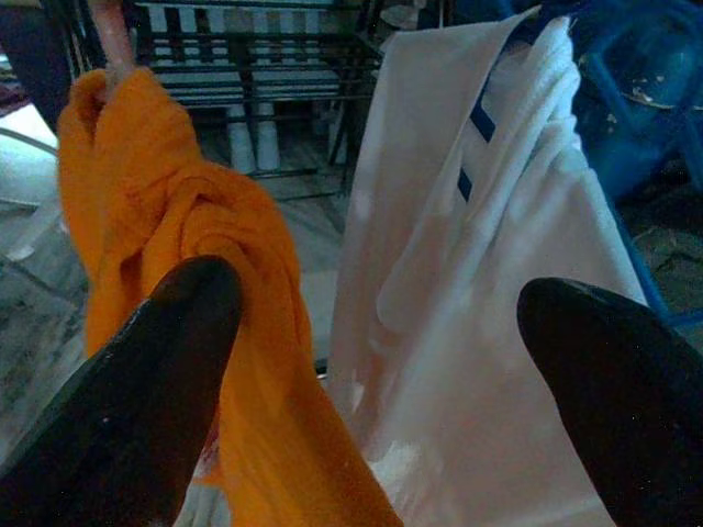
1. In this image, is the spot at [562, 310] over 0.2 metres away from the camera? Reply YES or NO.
NO
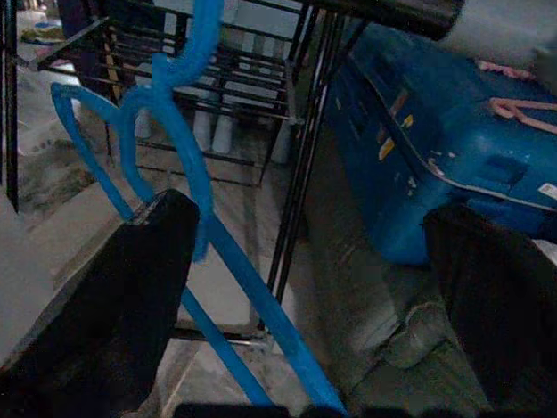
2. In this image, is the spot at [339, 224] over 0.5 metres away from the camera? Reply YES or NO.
YES
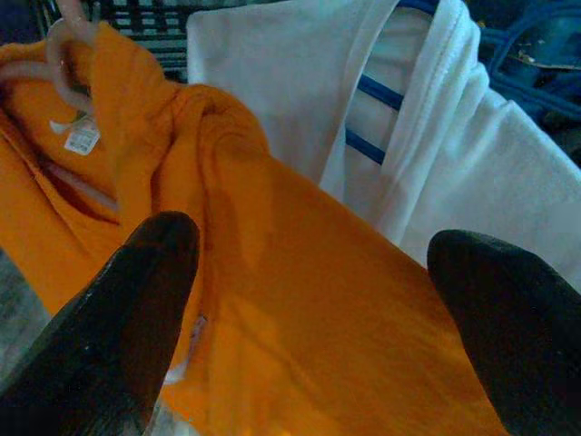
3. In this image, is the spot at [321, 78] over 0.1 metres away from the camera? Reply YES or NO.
YES
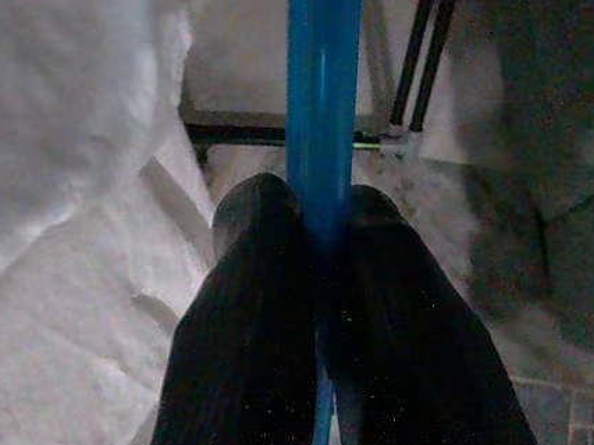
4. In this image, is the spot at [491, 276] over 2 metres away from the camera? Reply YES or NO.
NO
